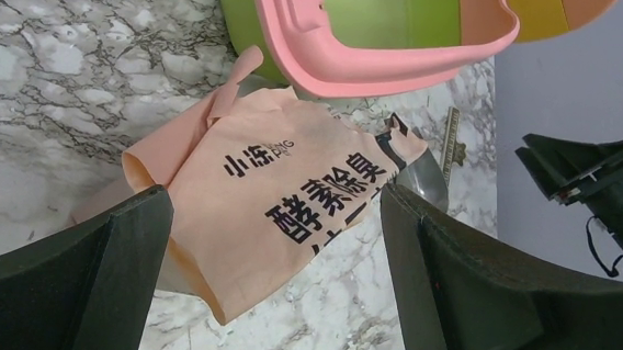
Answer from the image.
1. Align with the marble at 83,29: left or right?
Left.
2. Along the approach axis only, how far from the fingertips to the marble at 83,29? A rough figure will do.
About 17 cm.
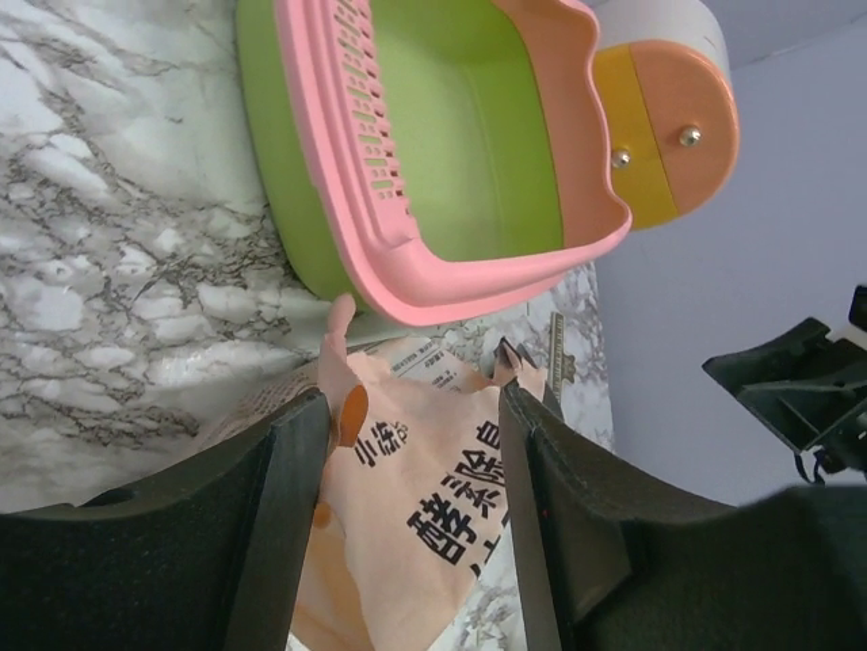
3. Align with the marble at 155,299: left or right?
Left.
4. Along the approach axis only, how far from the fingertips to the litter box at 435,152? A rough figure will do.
About 39 cm.
